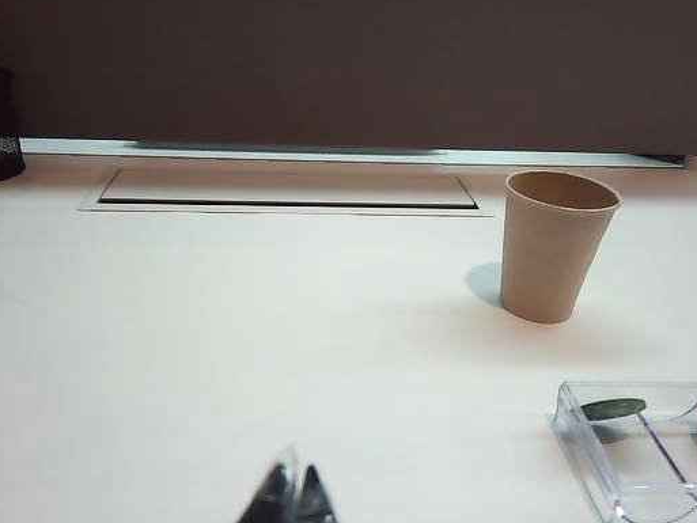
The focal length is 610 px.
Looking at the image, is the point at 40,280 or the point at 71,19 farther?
the point at 71,19

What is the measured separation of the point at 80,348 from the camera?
385 millimetres

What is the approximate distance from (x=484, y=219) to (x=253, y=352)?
298 millimetres

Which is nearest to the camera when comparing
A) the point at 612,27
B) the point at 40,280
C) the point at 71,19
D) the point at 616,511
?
the point at 616,511

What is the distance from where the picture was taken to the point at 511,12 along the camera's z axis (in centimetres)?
64.8

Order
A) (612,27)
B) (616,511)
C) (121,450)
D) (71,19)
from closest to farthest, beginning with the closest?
(616,511) → (121,450) → (71,19) → (612,27)

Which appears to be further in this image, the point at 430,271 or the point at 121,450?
the point at 430,271

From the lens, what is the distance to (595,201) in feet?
1.388

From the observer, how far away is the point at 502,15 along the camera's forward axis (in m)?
0.648

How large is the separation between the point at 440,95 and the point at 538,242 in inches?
13.26

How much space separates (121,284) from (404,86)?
15.01 inches

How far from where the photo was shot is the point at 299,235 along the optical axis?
541mm

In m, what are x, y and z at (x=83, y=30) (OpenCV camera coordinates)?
(-0.268, -0.234, 0.622)

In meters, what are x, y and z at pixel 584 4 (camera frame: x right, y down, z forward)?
(0.252, -0.274, 0.650)

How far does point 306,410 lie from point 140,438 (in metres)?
0.087

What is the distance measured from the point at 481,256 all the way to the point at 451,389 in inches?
7.24

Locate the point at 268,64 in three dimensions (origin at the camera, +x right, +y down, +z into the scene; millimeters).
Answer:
(-85, -210, 653)

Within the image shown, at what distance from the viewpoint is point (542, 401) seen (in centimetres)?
36.4

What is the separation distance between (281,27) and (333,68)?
6.8 centimetres

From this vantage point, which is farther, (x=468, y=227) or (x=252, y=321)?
(x=468, y=227)

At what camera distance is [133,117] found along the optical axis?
67.0 centimetres

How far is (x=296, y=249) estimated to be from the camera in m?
0.520

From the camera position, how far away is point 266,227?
1.811 feet
